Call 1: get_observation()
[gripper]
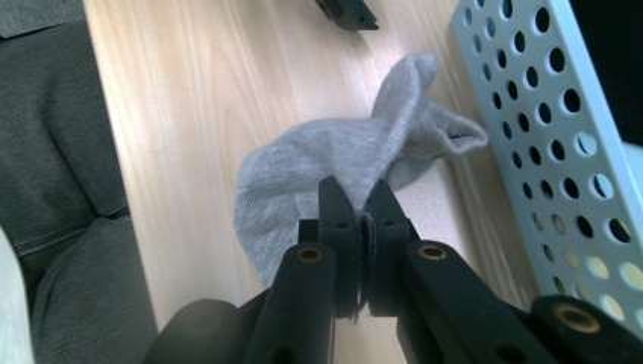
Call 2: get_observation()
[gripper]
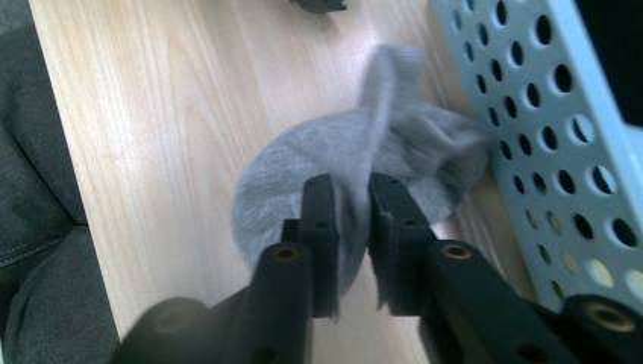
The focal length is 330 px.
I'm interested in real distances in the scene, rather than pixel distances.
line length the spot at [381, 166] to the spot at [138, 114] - 131 millimeters
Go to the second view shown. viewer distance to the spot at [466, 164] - 140 millimeters
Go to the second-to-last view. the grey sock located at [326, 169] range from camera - 124 millimeters
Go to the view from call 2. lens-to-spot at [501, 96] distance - 126 millimeters
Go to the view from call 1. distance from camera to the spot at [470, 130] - 127 millimeters
